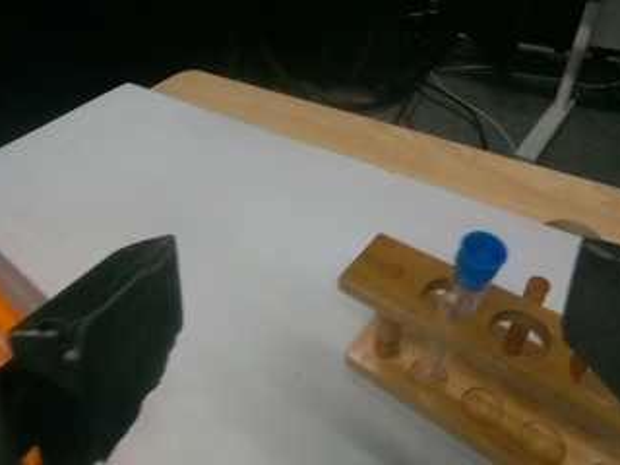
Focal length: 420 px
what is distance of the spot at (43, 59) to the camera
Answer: 39.2 in.
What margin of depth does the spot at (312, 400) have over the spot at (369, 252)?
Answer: 1.6 in.
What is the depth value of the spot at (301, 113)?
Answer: 19.9 in.
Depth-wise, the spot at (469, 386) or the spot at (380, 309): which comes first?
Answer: The spot at (380, 309).
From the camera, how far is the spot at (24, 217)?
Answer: 15.3 in.
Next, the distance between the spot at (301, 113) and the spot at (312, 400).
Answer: 14.1 in.
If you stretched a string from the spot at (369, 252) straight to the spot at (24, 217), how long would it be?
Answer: 13.6 in.
